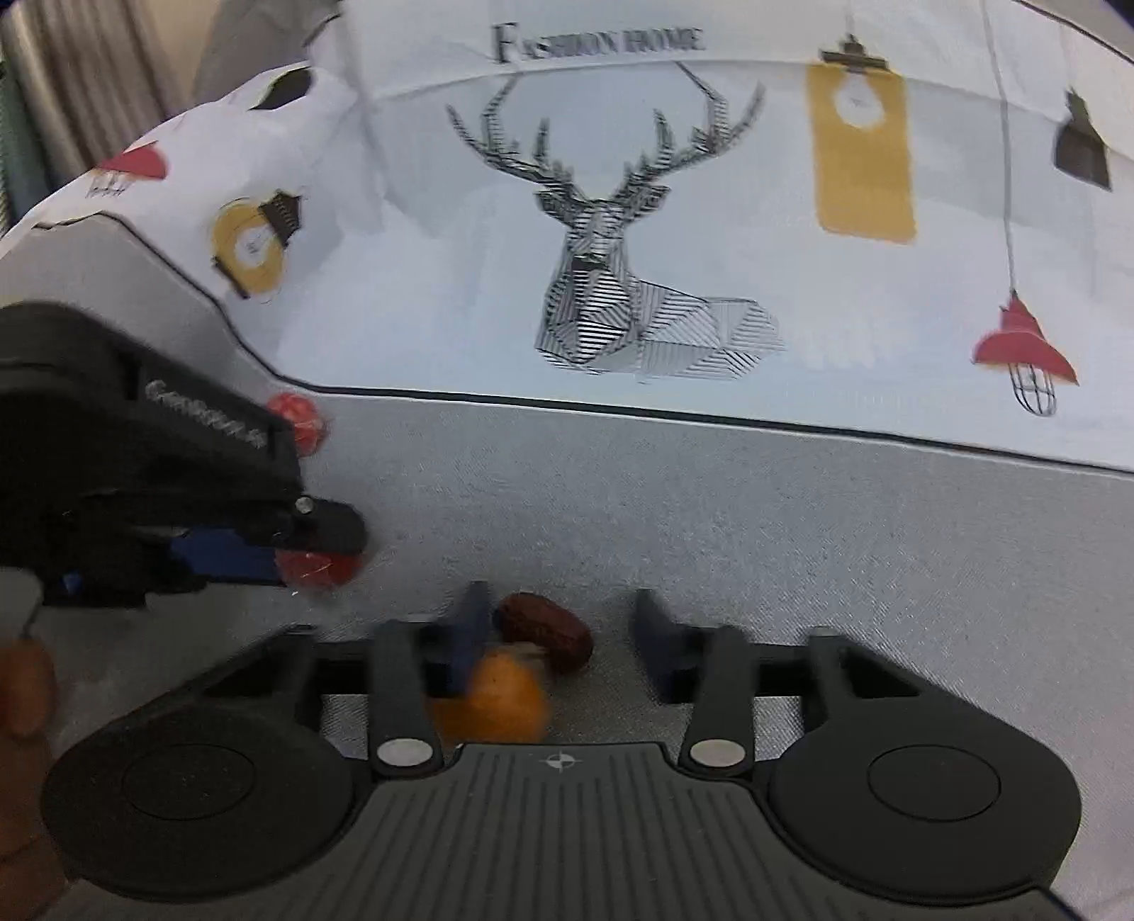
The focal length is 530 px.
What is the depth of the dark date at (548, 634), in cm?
17.0
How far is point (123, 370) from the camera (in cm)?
7.2
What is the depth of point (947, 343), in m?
0.221
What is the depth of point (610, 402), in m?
0.241
